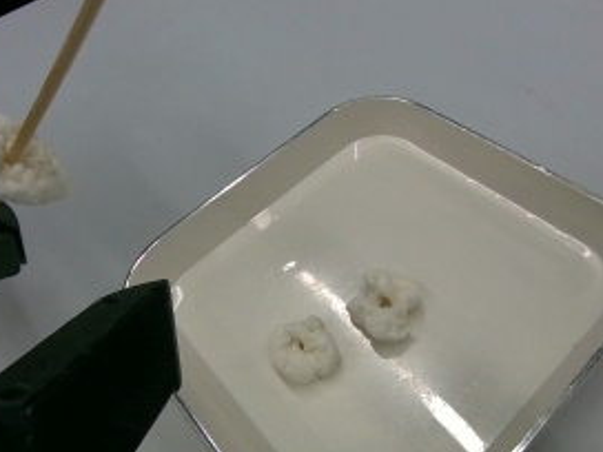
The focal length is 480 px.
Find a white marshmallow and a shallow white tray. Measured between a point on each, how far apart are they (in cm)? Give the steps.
White marshmallow: at (302, 344), depth ≈ 16.5 cm
Shallow white tray: at (380, 446), depth ≈ 15.0 cm
Difference across the image ≈ 3.9 cm
Depth difference = 16.5 - 15.0 = 1.5 cm
Total distance = sqrt(difference across the image^2 + depth difference^2) = sqrt(3.9^2 + 1.5^2) = 4.2 cm
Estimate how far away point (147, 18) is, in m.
0.342
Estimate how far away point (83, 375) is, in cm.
6.2
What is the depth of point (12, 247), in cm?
14.7
